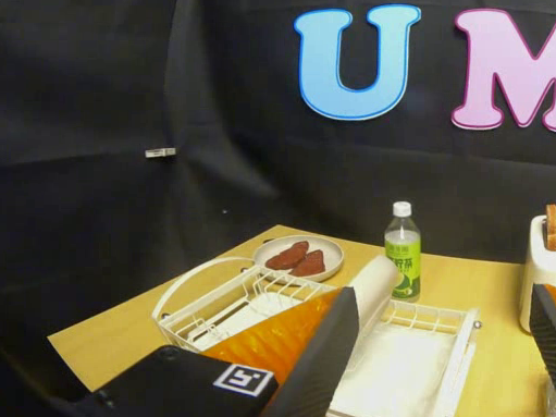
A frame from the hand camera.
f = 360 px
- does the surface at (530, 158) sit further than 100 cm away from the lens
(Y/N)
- N
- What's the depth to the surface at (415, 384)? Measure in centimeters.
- 39.4 cm
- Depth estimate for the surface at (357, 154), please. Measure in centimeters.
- 81.0 cm
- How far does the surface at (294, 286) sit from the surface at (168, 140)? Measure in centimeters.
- 65.0 cm
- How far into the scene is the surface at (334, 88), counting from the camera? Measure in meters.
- 0.781 m
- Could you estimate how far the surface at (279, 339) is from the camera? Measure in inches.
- 4.6 in
